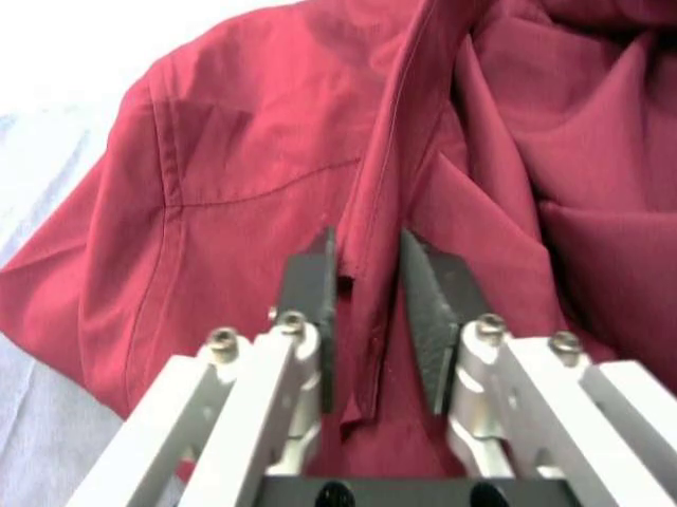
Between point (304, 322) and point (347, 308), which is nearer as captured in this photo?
point (304, 322)

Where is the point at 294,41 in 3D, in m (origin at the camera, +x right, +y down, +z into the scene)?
(-0.023, -0.090, 0.193)

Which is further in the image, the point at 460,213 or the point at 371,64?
the point at 371,64

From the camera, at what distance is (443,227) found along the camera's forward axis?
14.0cm

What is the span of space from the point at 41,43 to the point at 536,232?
630mm

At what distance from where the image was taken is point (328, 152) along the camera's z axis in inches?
6.36

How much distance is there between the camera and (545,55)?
160 millimetres

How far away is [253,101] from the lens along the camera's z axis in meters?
0.180

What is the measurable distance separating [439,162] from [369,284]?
5.8 cm

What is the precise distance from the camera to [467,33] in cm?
16.6

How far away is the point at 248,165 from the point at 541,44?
0.146 m

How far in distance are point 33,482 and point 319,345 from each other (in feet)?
0.481

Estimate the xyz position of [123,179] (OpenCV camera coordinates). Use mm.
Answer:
(-88, -24, 142)

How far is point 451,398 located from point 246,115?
14.0cm

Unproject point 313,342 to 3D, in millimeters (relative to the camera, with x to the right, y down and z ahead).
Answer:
(-5, 16, 87)

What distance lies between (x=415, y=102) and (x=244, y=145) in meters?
0.082

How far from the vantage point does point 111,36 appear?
0.480 metres

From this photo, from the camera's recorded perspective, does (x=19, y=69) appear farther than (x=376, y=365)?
Yes

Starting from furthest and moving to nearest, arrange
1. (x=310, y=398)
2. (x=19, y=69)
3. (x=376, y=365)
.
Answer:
1. (x=19, y=69)
2. (x=376, y=365)
3. (x=310, y=398)

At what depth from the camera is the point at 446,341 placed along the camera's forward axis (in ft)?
0.297

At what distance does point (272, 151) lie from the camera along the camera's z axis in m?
0.166

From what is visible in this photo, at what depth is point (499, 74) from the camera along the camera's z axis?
0.531ft

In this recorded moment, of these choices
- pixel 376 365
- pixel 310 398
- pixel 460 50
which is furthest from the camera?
pixel 460 50
